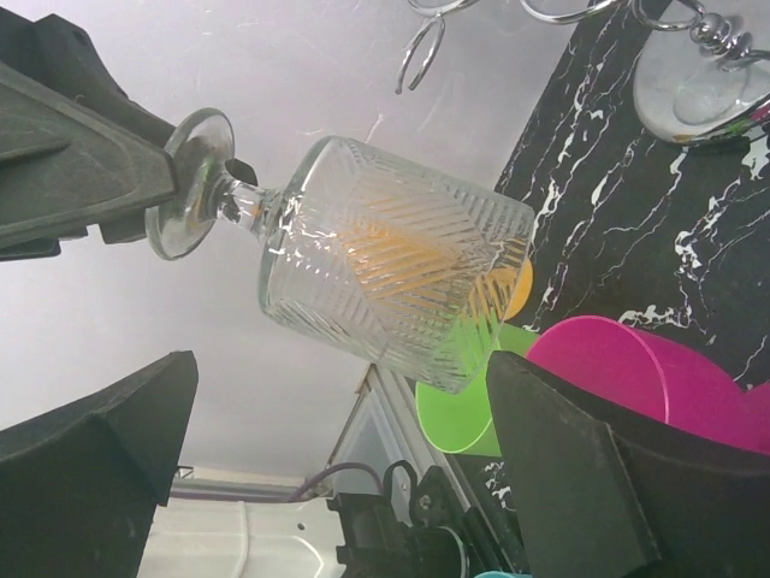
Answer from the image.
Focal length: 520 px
### From the camera's view, which of the two is not the rightmost: the pink cup at (638, 370) or the green cup at (454, 416)? Answer in JSON.
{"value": "the green cup"}

### Suppose a camera move to centre the pink cup at (638, 370) is too small. Which side of centre will the pink cup at (638, 370) still be on, right or left? Answer in JSON.
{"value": "right"}

